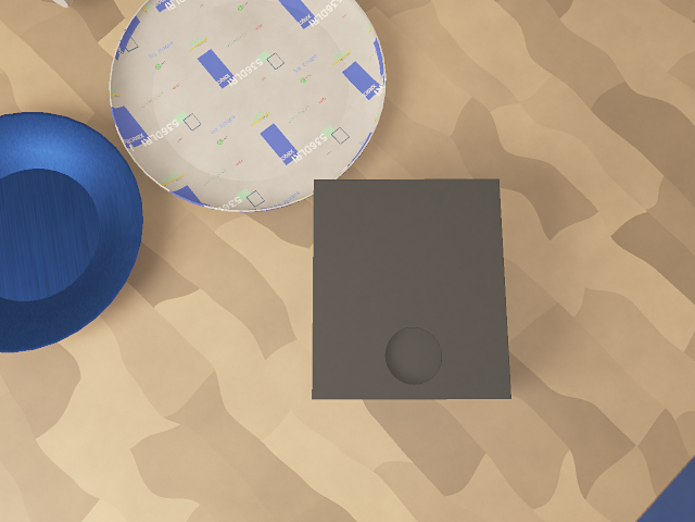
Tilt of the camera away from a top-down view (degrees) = 12
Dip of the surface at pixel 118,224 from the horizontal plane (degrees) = 28
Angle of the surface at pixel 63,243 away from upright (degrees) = 90
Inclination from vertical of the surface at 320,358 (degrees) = 90
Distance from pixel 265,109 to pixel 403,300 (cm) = 23
